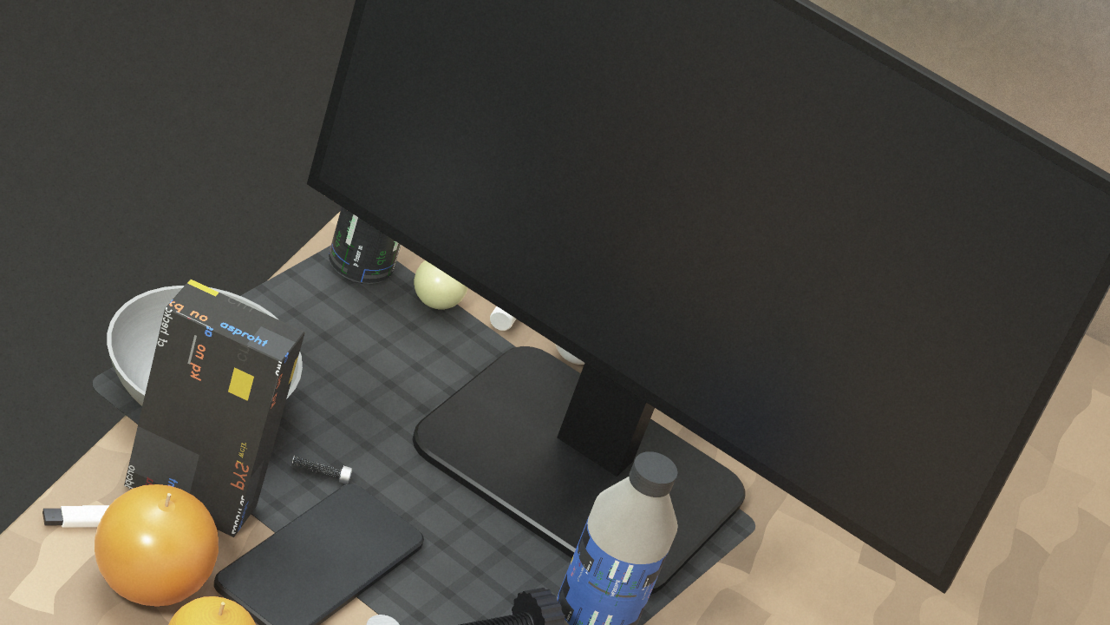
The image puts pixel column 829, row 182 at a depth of 1.65 metres.
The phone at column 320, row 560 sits 1.73 metres from the camera.
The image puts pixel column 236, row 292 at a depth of 3.41 metres.
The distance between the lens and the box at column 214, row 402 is 1.67 metres.
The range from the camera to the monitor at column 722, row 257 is 1.72 metres.
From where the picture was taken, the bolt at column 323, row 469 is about 1.80 metres away.
